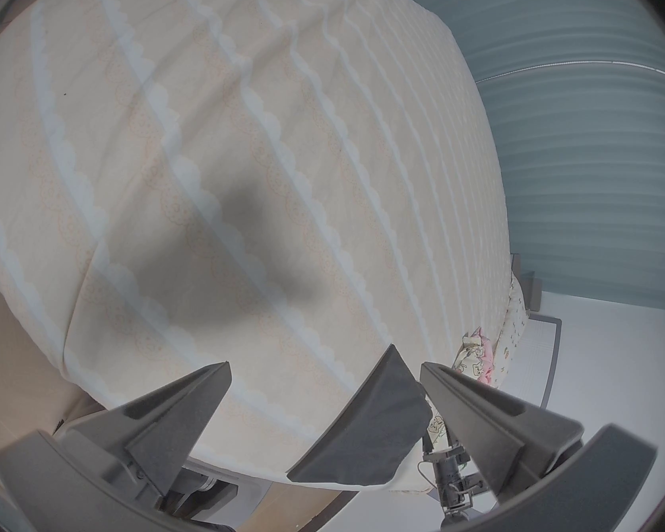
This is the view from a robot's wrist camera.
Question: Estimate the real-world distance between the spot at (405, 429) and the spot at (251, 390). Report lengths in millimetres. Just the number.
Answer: 320

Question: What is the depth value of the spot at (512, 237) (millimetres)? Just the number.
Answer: 1372

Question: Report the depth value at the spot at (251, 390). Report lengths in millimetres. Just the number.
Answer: 154

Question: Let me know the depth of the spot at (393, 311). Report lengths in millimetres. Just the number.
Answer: 268

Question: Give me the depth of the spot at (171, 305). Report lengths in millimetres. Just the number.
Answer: 114

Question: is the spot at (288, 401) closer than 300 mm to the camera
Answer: yes

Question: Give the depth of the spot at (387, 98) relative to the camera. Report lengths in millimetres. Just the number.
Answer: 233

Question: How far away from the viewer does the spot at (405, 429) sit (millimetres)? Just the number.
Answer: 306

